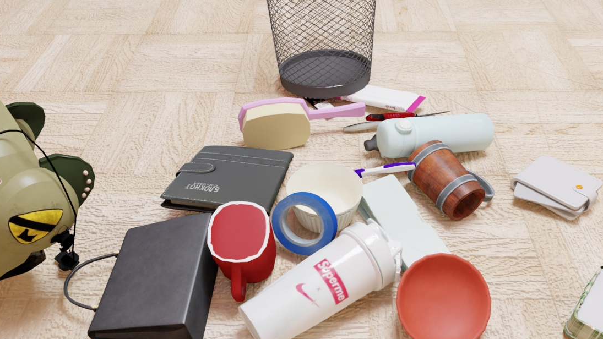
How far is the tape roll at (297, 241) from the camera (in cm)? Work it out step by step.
Opposite edges: (271, 222), (337, 222)
True size across the line of sight ≈ 9.3 cm
Apparent size = 337 - 271 = 66 px
Focal length ≈ 510 px
Distance from the camera = focal length * true size / apparent size = 510 * 9.3 / 66 = 71.9 cm
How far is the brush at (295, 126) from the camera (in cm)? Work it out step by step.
Opposite edges: (238, 115), (363, 115)
True size across the line of sight ≈ 22.2 cm
Apparent size = 363 - 238 = 125 px
Distance from the camera = focal length * true size / apparent size = 510 * 22.2 / 125 = 90.6 cm
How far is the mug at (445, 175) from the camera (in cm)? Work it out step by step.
Opposite edges: (414, 151), (477, 208)
True size across the line of sight ≈ 13.6 cm
Apparent size = sqrt((477 - 414)^2 + (208 - 151)^2) = 85 px
Distance from the camera = focal length * true size / apparent size = 510 * 13.6 / 85 = 81.6 cm
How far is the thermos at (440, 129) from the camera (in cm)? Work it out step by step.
Opposite edges: (364, 142), (494, 132)
True size across the line of sight ≈ 22.1 cm
Apparent size = sqrt((494 - 364)^2 + (142 - 132)^2) = 130 px
Distance from the camera = focal length * true size / apparent size = 510 * 22.1 / 130 = 86.7 cm
